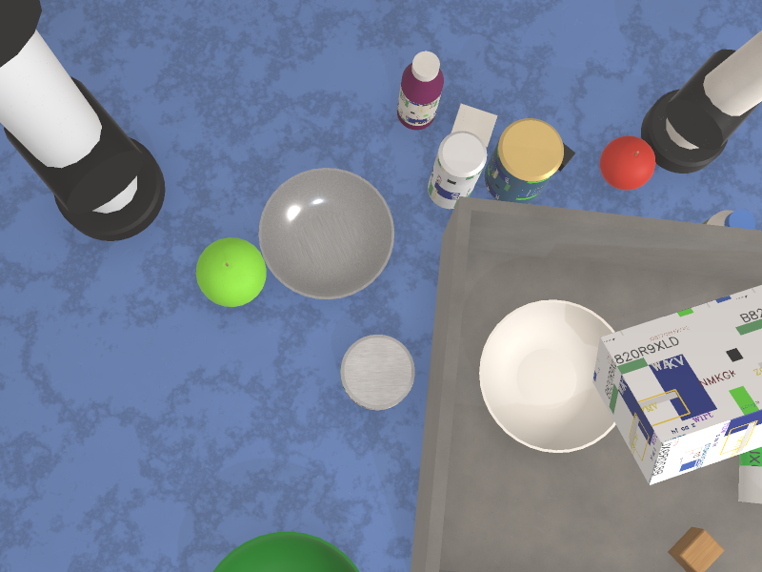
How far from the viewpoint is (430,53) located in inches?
39.68

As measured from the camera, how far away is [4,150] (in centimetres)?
111.1

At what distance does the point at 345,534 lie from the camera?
1043mm

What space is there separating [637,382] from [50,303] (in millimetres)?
668

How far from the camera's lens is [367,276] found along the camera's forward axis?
42.09 inches

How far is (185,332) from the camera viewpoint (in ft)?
3.539

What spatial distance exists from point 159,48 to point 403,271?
0.413m

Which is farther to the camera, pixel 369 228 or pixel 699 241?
pixel 369 228

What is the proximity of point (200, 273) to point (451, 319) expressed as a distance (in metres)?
0.299

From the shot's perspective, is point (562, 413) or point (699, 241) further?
point (562, 413)

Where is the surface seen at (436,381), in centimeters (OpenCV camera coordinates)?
(5.9, 10.1, 97.3)

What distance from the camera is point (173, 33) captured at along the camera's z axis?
114.8 cm

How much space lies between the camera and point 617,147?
108.7cm

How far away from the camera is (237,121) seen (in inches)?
44.49

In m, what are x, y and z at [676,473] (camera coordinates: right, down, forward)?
(0.295, 0.187, 0.918)

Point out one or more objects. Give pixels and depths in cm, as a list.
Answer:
- block [695, 550]: 101.3 cm

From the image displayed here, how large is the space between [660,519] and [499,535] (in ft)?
0.616

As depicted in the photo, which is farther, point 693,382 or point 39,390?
point 39,390
